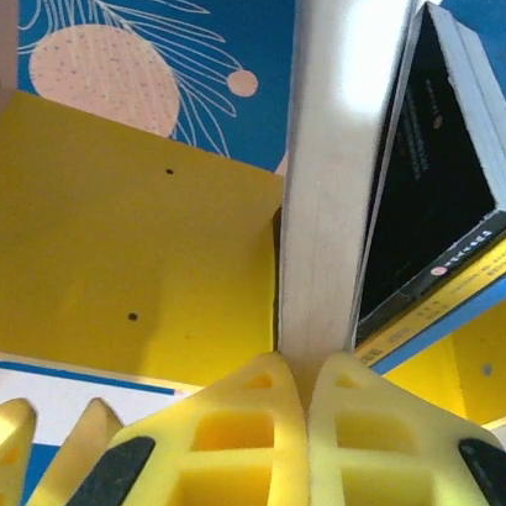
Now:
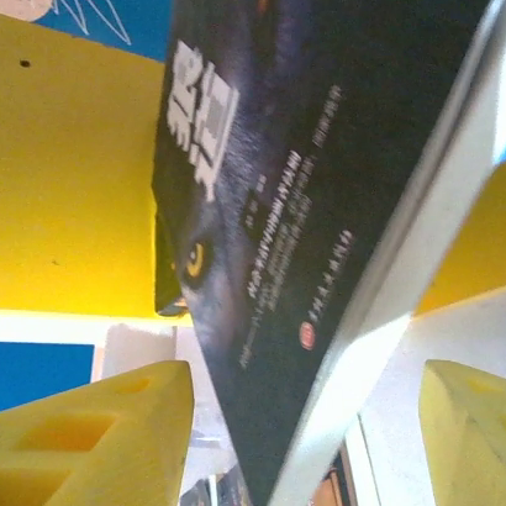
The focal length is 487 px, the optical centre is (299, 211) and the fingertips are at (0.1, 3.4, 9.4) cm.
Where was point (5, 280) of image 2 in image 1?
[148, 350]
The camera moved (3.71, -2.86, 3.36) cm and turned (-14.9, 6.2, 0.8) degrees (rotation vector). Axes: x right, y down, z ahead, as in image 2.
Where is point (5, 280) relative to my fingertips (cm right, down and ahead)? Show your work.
Same point in image 1: (148, 350)
Lens distortion: small
Without the rotation = (148, 350) rotated by (14.9, -6.2, -0.8) degrees = (96, 225)
Shift in x = 96 - 5 = 91 px
Pixels from centre = 96 - 299 = -203 px
Depth = (focal length * move right - pixels from centre * move ahead) / shift = (487 * 3.71 - (-203) * 3.36) / 91 = (1806.77 - (-682.08)) / 91 = 2488.85 / 91 = 27.3 cm
Right of the camera ~ -16.7 cm
Down from the camera ~ 4.0 cm
From the fingertips = (right, down, depth) - fingertips = (-16.7, 4.0, 27.3) - (0.1, 3.4, 9.4) = (-16.8, 0.6, 17.9) cm
Would the fingertips close on that exact spot? no
